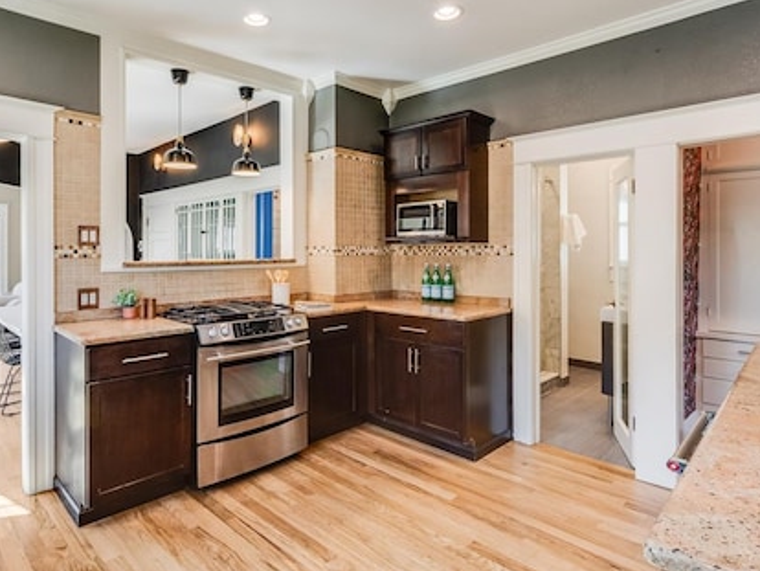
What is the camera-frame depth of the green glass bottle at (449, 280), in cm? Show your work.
Edge pixels: (449, 264), (448, 302)
Real span across the view ~ 29.3 cm
Span in the image = sqrt((449 - 448)**2 + (302 - 264)**2) = 38 px
Focal length ~ 510 px
Depth = focal length * real span / span in the image = 510 * 29.3 / 38 = 393.2 cm
